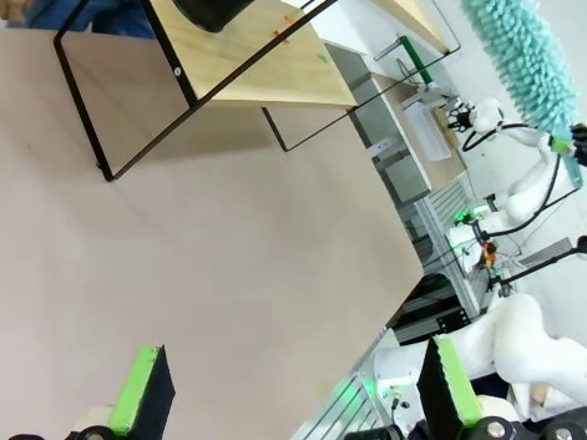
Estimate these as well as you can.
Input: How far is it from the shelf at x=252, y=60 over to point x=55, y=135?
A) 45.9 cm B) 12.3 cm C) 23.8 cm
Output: C
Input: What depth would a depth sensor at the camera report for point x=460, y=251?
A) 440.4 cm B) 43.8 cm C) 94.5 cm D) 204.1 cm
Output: D
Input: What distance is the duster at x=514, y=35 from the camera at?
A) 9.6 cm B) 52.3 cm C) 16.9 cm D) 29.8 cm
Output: B
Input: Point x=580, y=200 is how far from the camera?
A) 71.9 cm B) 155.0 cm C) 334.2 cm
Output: C
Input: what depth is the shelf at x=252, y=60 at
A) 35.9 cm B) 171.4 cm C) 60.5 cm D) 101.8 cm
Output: A
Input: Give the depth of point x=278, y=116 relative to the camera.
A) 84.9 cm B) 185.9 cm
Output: A
